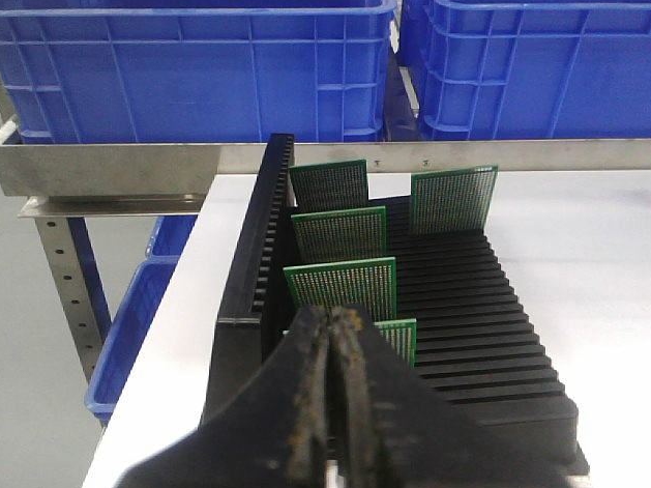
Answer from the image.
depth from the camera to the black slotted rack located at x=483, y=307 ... 33.3 centimetres
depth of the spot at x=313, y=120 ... 56.0 centimetres
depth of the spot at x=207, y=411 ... 24.1 centimetres
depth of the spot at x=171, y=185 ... 59.8 centimetres
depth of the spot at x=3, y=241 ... 183.3 centimetres
